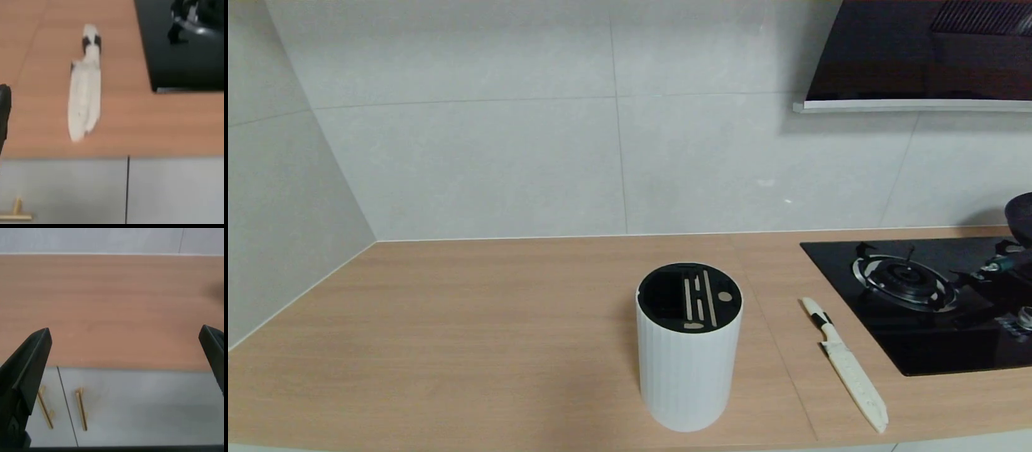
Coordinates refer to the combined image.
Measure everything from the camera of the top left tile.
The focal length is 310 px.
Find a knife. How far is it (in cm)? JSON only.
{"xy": [83, 99], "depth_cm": 37.2}
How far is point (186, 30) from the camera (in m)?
0.52
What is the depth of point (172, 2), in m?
0.60
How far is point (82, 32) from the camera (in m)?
0.52
